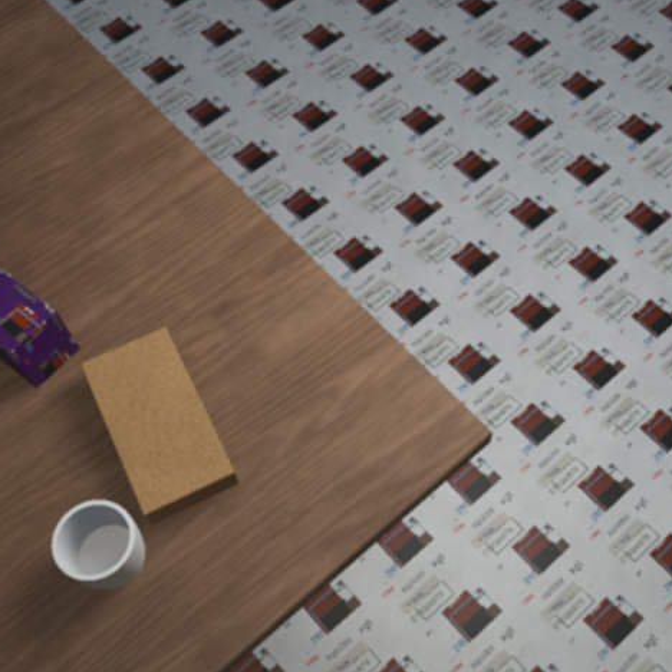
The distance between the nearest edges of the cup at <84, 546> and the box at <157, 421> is 1 cm.
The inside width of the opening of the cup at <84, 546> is 7 cm.
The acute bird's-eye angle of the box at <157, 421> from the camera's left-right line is 64 deg.
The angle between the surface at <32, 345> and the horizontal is 89 deg.
